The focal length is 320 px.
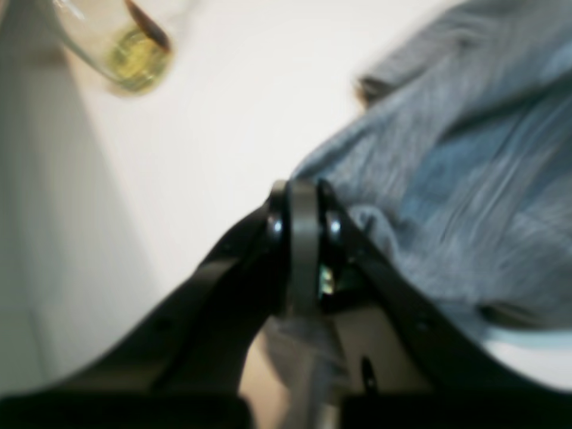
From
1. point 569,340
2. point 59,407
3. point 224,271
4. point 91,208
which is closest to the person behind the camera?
point 59,407

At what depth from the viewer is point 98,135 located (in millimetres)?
490

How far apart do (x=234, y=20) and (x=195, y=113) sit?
0.124 meters

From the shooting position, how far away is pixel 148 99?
1.464 ft

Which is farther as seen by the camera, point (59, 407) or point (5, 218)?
point (5, 218)

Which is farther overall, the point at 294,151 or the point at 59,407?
the point at 294,151

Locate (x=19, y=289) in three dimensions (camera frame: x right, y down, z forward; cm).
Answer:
(-32.7, 9.2, 40.7)

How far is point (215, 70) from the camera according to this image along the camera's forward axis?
0.389 metres

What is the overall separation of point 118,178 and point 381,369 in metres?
0.445

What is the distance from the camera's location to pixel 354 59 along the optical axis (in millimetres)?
294

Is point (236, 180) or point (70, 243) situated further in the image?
point (70, 243)

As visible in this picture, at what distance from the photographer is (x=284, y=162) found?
0.995 feet

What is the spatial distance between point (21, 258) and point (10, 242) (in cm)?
2.5

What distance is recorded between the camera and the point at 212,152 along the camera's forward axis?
1.166ft

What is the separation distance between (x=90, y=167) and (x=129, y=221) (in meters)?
0.143

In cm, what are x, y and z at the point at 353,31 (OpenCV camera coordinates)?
(6.4, -17.2, 30.3)

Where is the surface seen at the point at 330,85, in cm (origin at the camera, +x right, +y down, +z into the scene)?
(4.2, -12.0, 30.1)

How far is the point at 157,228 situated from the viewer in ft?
1.208

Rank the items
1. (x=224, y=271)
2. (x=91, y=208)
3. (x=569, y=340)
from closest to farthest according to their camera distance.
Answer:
(x=224, y=271)
(x=569, y=340)
(x=91, y=208)

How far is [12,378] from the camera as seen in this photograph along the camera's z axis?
0.342m

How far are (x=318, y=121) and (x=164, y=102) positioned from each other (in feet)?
0.768

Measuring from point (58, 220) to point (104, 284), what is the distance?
0.167 meters

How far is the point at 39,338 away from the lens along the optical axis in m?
0.389
